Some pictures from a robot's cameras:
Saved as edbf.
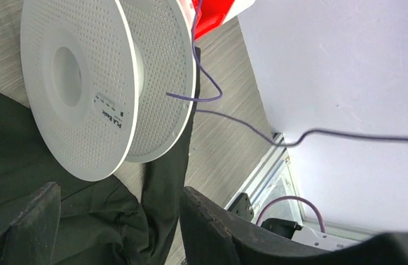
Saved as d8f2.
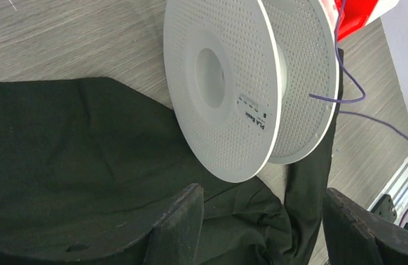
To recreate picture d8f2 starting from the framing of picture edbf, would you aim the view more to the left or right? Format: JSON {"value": "left"}
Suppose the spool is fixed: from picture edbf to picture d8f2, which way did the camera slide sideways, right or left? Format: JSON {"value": "left"}
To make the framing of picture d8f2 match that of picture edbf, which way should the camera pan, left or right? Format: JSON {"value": "right"}
